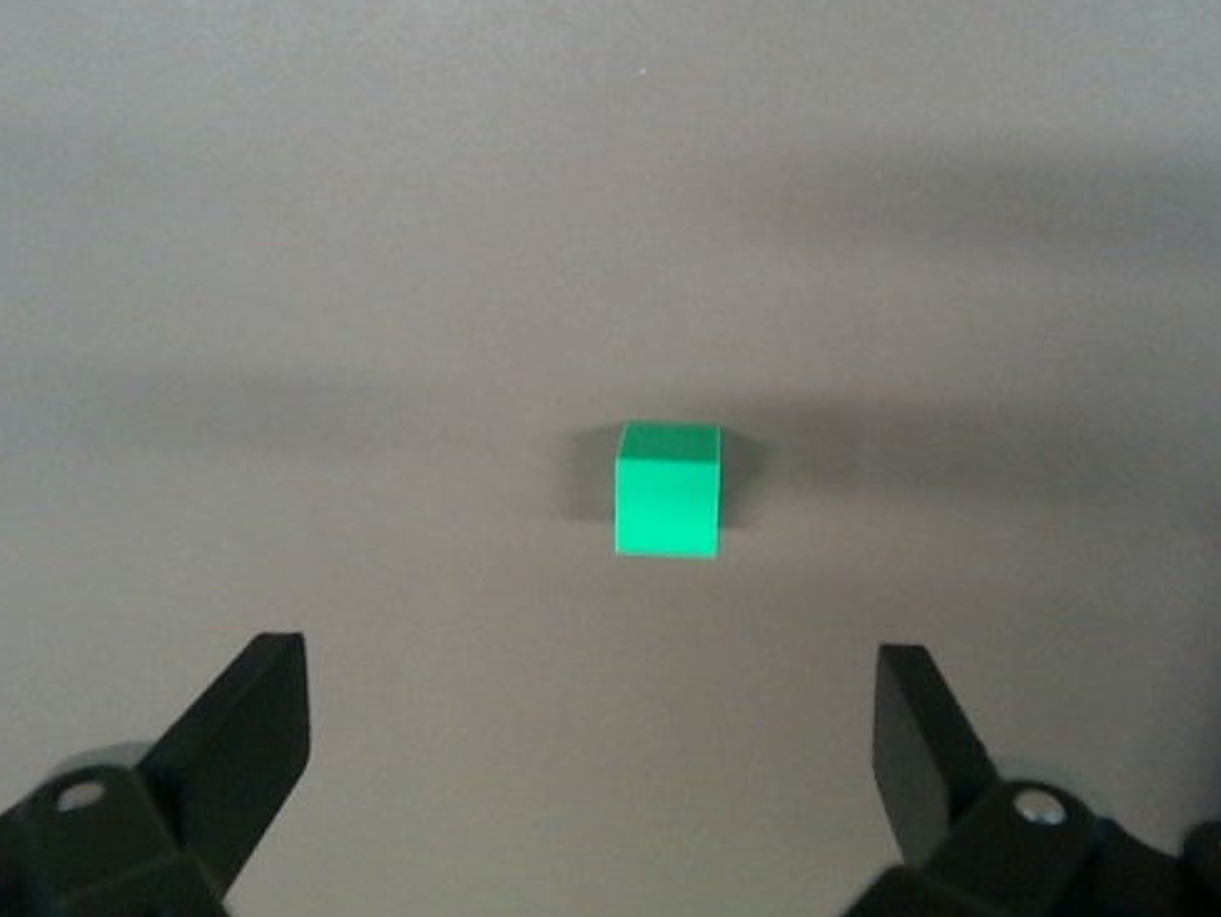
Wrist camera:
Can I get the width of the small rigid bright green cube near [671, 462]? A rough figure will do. ~34 millimetres
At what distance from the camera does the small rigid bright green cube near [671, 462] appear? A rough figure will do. ~314 millimetres
